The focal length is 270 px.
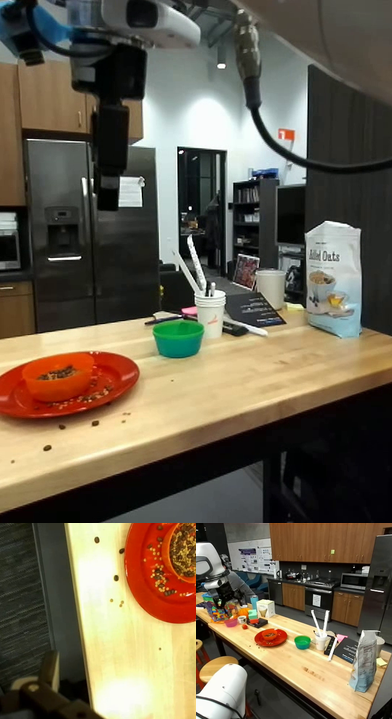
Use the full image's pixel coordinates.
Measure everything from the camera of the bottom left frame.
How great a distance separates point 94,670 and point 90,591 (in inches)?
6.18

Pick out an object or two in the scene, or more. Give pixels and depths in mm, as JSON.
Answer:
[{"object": "red plate", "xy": [187, 610], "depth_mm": 539}, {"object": "desk", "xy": [127, 646], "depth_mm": 536}]

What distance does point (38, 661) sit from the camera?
1551 millimetres

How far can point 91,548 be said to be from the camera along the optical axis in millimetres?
474

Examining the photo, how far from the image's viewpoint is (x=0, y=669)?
1.50 m

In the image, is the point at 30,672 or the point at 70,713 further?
the point at 30,672

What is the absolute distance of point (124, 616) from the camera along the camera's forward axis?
0.52 metres

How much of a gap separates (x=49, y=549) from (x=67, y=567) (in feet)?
0.43

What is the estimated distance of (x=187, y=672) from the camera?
1.948 ft

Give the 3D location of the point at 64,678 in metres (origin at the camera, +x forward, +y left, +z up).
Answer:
(1.615, 0.210, -0.354)

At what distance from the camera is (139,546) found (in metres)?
0.48

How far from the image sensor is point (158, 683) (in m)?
0.58

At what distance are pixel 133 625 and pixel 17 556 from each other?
1.06 meters

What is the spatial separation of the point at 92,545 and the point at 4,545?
1.05 m

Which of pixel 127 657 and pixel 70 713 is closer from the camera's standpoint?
pixel 70 713

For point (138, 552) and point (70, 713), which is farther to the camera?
point (138, 552)

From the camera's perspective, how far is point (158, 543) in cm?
50.7

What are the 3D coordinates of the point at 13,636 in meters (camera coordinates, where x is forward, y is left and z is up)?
(1.477, 0.477, -0.085)
